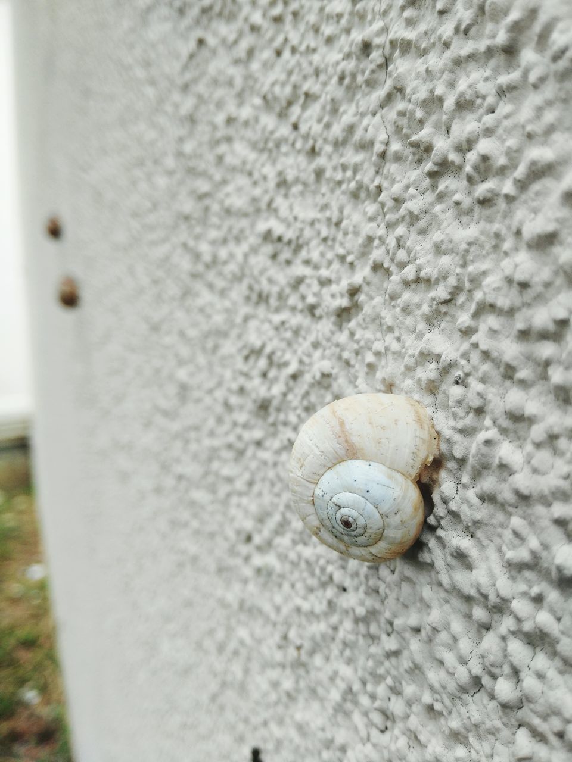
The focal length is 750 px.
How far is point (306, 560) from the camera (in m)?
0.10
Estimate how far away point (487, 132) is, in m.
0.07
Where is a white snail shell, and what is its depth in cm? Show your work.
Location: (363, 475)
Edge pixels: (351, 557), (375, 394)
Size in the image = √((375 − 351)² + (557 − 394)²) = 165 px
Real size ≈ 1.7 cm
Distance = focal length × real size / size in the image = 750 × 1.7 / 165 = 7.7 cm
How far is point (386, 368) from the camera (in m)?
0.09
